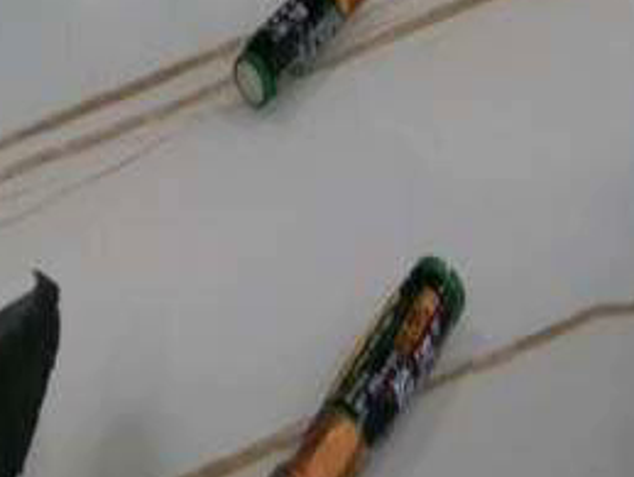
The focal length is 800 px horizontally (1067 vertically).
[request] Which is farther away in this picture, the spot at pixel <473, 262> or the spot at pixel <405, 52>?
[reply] spot at pixel <405, 52>
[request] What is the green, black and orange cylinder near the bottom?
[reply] It looks like a battery with a printed label.
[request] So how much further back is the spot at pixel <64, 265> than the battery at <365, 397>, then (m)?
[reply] 0.033
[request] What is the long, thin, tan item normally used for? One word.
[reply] Tying
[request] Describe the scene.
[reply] Two cylindrical batteries with dark green, black and copper-orange colouring lie on a plain pale grey surface, one at the top and one at the bottom. Thin tan strands that look like string or rubber bands run across the surface near them. A dark, pointed object is partly visible at the left edge.
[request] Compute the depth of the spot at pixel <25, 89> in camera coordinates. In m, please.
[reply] 0.200
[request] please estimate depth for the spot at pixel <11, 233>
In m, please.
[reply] 0.170
